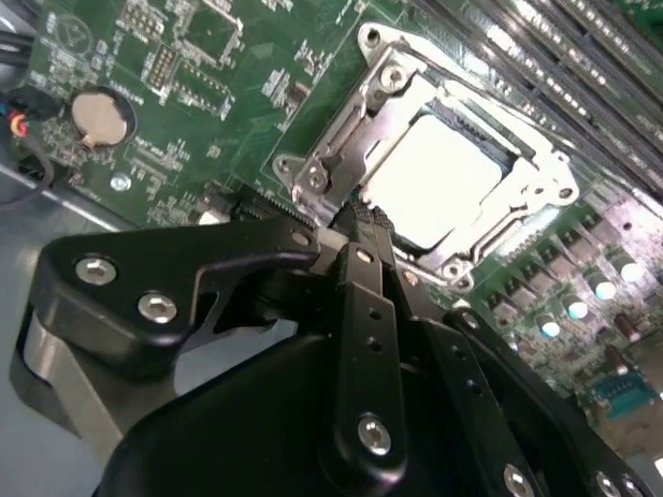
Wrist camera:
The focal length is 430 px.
[INFO] camera depth of the surface at (130, 23): 143 mm.
[INFO] distance camera to the surface at (211, 142): 164 mm.
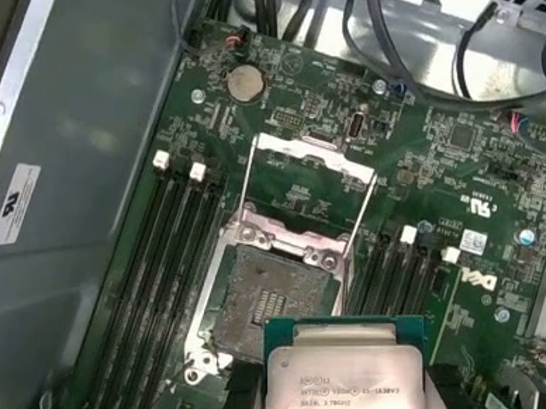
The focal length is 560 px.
[INFO] camera depth of the surface at (383, 370): 154 mm.
[INFO] distance camera to the surface at (474, 236): 298 mm.
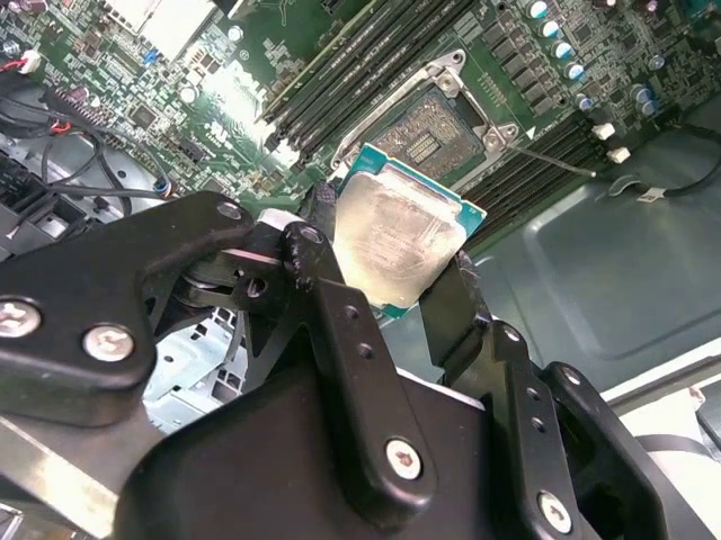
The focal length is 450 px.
[INFO] camera depth of the surface at (152, 294): 82 mm.
[INFO] distance camera to the surface at (596, 178): 288 mm.
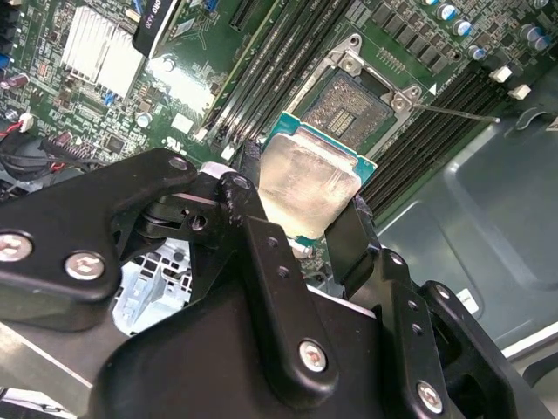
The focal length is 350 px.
[INFO] camera depth of the surface at (505, 189): 220 mm.
[INFO] distance camera to the surface at (436, 53): 223 mm.
